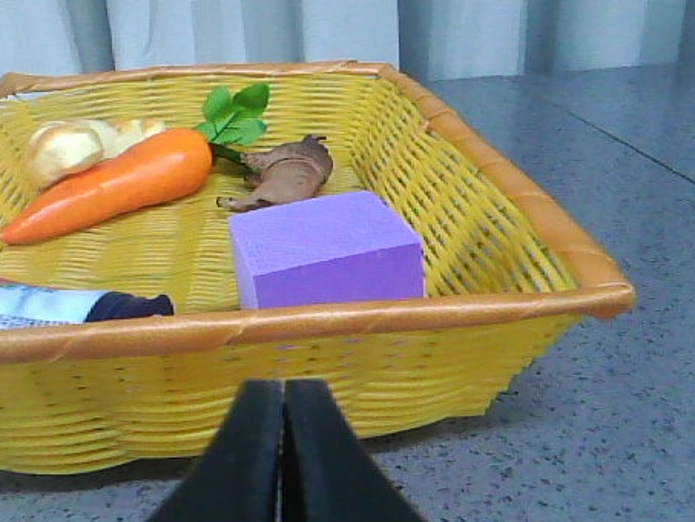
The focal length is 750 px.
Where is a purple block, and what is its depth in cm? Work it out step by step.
Pixel: (326, 251)
Edge pixels: (234, 255), (420, 242)
Span in the image = sqrt((420 - 234)^2 + (255 - 242)^2) = 186 px
True span: about 6.6 cm
Distance from the camera = focal length * true span / span in the image = 750 * 6.6 / 186 = 26.6 cm
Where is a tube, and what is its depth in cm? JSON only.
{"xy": [28, 306], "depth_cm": 26.4}
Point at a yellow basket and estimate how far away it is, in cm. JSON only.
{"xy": [181, 363], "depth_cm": 21.9}
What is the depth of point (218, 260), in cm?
40.1
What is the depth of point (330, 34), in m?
0.72
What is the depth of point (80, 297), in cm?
26.9
